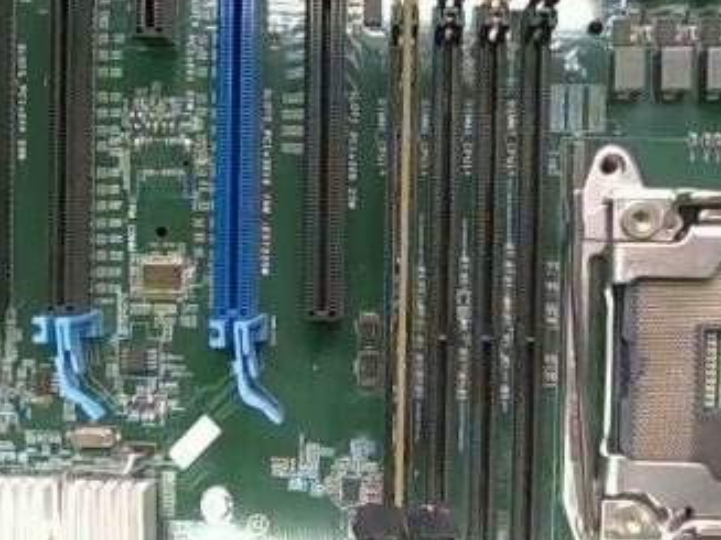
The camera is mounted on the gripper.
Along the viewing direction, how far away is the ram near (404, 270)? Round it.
20 cm
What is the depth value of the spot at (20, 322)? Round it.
21 cm
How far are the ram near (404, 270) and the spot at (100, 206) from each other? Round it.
8 cm
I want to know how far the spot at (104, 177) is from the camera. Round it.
21 cm
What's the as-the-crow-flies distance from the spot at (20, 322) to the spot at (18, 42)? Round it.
7 cm
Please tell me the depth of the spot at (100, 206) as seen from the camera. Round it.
21 cm
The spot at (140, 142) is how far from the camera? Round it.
21 cm
